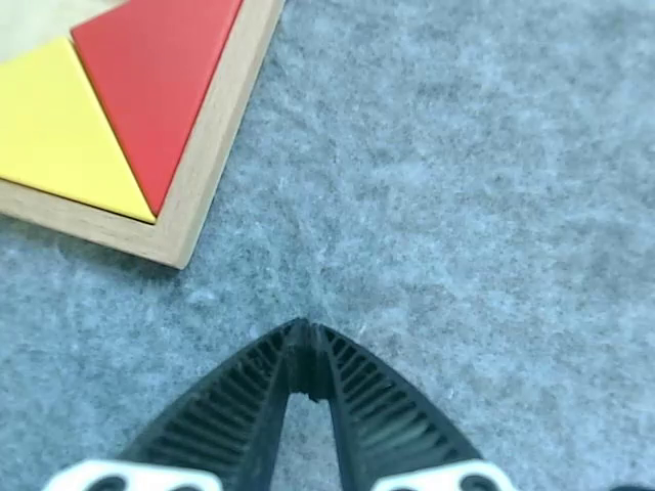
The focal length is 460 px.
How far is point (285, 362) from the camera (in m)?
0.11
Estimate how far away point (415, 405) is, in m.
0.09
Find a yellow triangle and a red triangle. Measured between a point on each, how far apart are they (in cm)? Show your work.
Yellow triangle: pixel (59, 148), depth ≈ 13.6 cm
Red triangle: pixel (148, 51), depth ≈ 14.1 cm
Offset in the image plane ≈ 3.9 cm
Depth offset = 14.1 - 13.6 = 0.5 cm
Distance = √(offset in the image plane² + depth offset²) = √(3.9² + 0.5²) = 3.9 cm
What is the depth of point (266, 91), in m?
0.15
